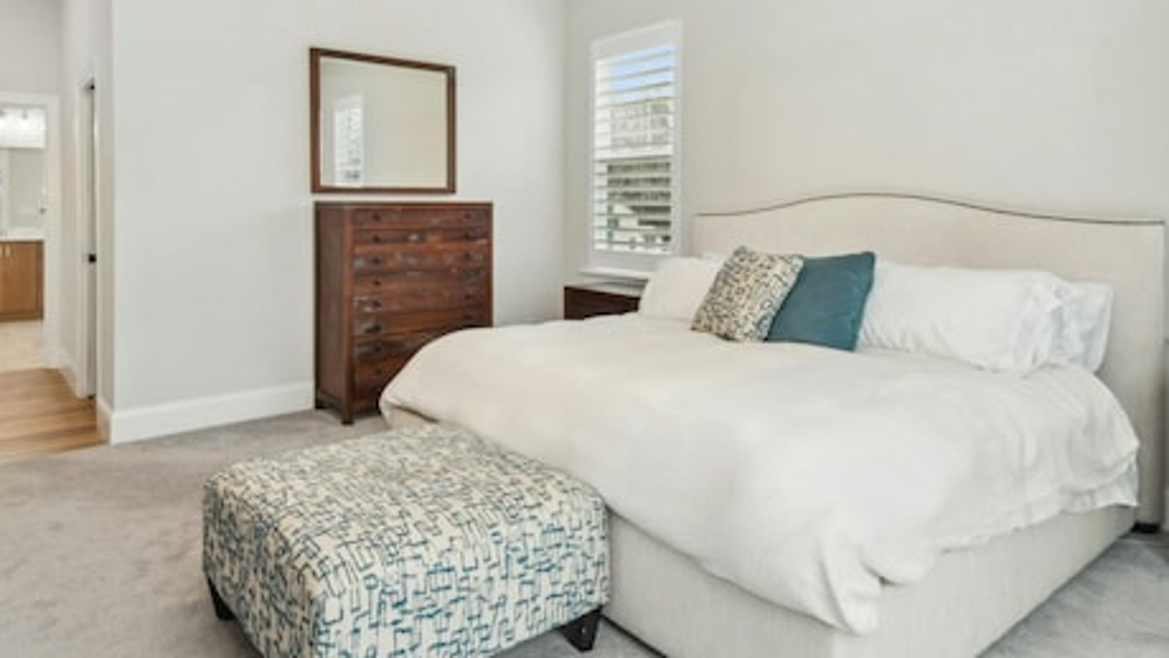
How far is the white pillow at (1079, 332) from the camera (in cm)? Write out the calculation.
Opposite edges: (1086, 282), (1081, 368)
Physical size ≈ 31.4 cm
Size in the image = √((1086 − 1081)² + (368 − 282)²) = 86 px
Focal length ≈ 800 px
Distance from the camera = focal length × physical size ÷ size in the image = 800 × 31.4 ÷ 86 = 292.1 cm
